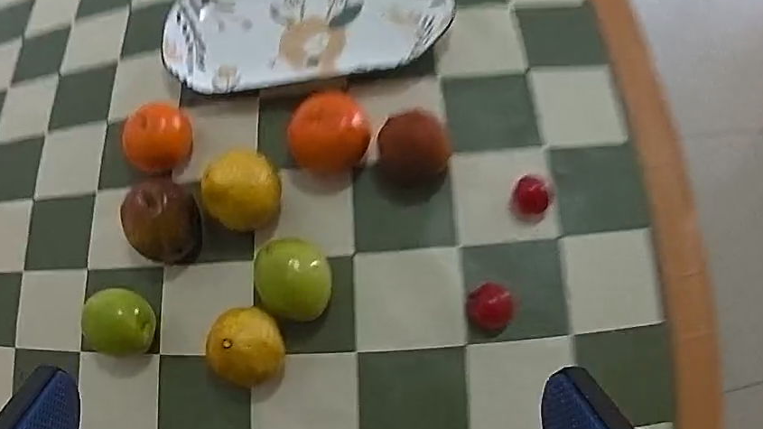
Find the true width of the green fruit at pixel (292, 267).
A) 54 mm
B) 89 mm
A) 54 mm

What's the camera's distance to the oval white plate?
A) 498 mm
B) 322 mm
A) 498 mm

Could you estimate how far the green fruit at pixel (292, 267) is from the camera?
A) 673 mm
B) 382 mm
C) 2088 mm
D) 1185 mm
B) 382 mm

